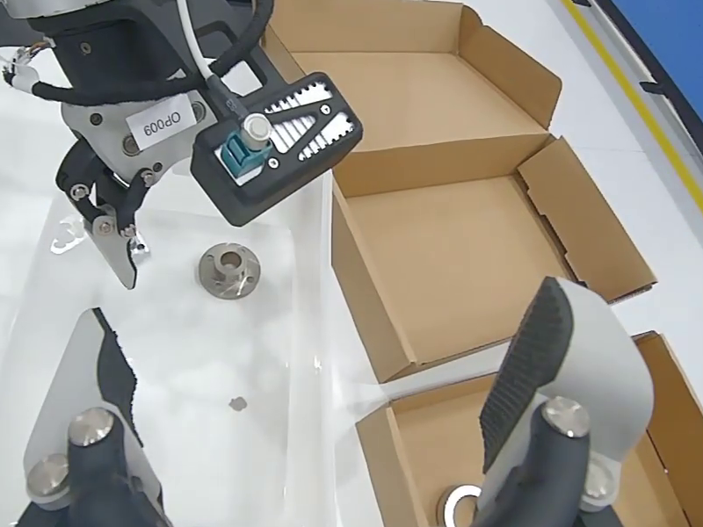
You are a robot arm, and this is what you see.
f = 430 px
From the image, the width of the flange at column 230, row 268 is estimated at 5.4 centimeters.
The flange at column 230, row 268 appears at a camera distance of 37.8 centimeters.
